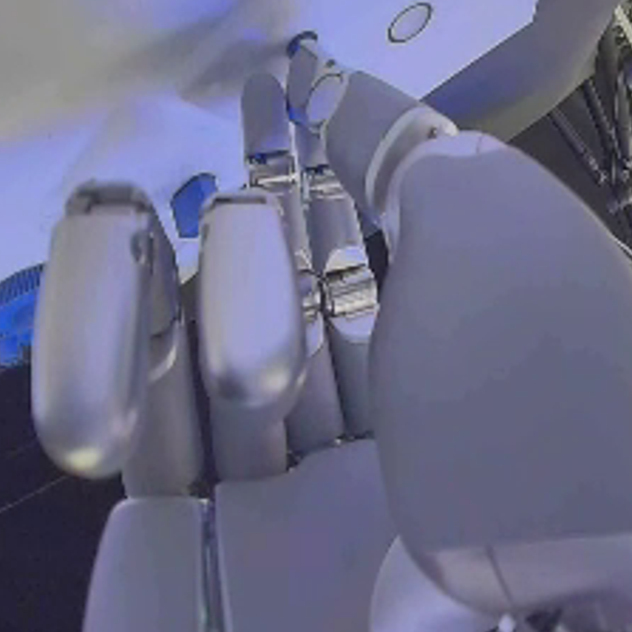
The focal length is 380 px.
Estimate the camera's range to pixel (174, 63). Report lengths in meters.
0.110 meters

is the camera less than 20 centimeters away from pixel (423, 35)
yes

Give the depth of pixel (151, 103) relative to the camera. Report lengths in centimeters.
12.2 centimeters

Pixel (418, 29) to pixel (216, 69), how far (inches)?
3.7 inches

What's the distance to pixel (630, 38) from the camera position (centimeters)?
186.7 centimeters

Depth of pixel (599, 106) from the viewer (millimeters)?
533 millimeters

